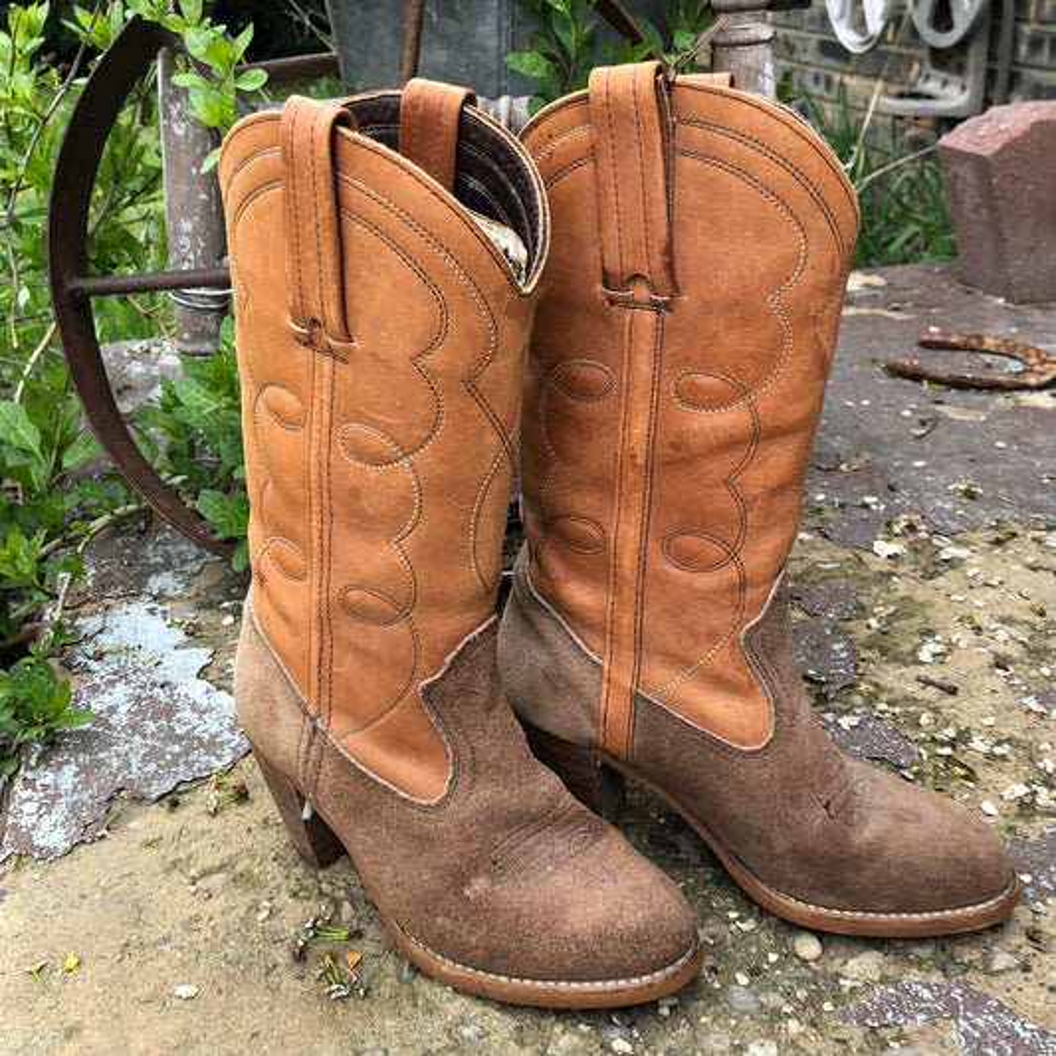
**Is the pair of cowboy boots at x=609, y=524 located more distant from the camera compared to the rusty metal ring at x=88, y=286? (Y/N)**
N

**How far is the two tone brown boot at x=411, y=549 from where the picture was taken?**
Roughly 73 centimeters.

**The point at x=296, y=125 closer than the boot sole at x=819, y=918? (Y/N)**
Y

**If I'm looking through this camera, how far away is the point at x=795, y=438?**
Somewhere near 77 centimeters.

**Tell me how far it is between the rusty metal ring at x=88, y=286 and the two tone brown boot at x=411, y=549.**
Close to 38 centimeters.

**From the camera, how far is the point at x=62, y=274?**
The point at x=62, y=274 sits about 102 centimeters away.

